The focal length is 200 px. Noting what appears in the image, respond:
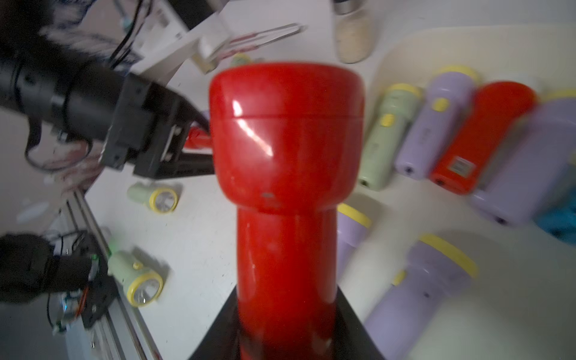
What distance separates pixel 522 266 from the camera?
0.18 metres

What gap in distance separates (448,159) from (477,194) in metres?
0.04

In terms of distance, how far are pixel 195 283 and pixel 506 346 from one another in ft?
1.14

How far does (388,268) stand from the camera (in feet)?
0.70

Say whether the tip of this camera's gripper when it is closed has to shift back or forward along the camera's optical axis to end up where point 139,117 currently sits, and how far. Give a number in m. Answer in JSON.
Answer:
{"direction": "forward", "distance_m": 0.043}

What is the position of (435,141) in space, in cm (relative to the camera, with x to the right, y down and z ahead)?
(15.5, -3.5, 21.0)

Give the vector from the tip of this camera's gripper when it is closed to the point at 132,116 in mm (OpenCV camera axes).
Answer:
(-104, -89, 41)

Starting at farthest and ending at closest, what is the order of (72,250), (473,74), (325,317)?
(72,250) > (473,74) > (325,317)

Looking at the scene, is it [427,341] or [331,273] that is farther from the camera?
[427,341]

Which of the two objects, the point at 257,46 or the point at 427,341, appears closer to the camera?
the point at 427,341

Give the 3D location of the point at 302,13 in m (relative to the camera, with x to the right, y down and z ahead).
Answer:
(0.036, -0.350, 0.462)

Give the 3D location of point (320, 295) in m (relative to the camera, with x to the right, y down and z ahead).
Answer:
(0.010, 0.033, 0.061)

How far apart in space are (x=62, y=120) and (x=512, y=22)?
49.7 cm

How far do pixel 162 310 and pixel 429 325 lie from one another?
354mm

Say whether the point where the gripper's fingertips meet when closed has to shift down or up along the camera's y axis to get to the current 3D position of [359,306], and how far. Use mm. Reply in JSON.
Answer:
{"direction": "down", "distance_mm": 74}

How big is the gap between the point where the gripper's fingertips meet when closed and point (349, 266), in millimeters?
157

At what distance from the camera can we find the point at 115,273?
33.5 centimetres

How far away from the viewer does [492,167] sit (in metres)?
0.20

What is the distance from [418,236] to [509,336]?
90mm

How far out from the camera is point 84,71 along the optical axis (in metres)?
0.15

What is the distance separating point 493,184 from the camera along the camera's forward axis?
18.4 cm

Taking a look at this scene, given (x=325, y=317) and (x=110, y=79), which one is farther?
(x=110, y=79)

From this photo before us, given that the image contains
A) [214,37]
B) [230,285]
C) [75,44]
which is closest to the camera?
[214,37]

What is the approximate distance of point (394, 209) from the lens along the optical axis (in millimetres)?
233

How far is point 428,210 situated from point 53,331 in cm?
66.3

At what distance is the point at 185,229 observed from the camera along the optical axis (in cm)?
35.6

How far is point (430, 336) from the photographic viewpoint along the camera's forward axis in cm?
18.2
